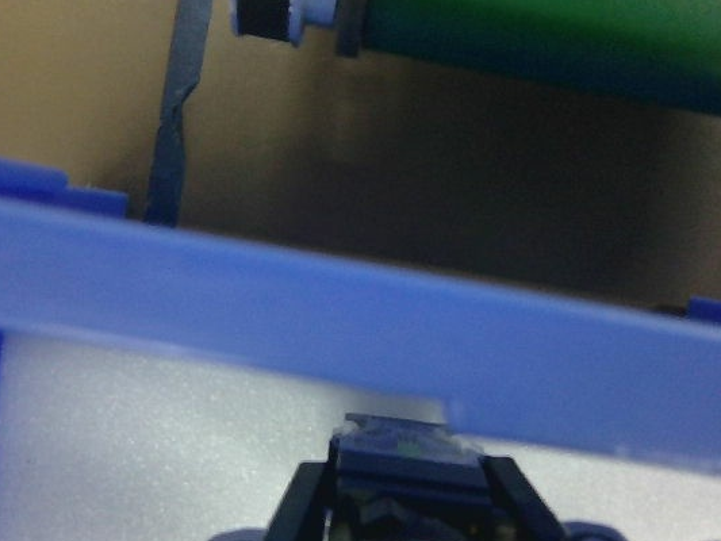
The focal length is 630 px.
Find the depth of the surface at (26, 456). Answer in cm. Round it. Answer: 17
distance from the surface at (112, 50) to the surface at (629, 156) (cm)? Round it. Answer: 16
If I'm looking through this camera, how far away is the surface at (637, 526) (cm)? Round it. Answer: 19
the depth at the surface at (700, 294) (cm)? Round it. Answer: 20
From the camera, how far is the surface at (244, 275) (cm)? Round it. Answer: 6
